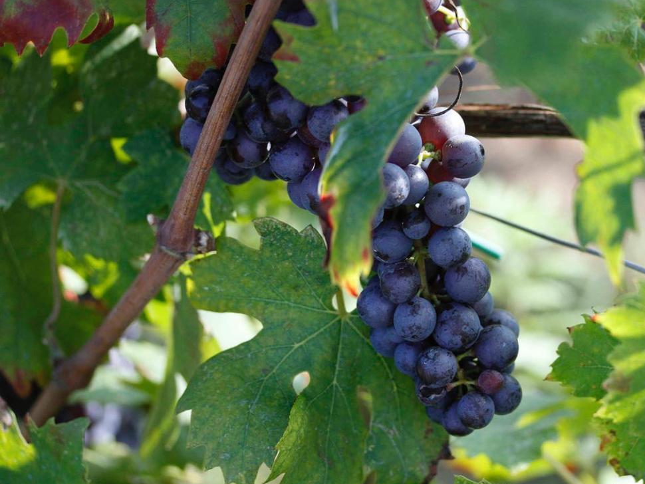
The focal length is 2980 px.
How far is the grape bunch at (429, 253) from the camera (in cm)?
96.9
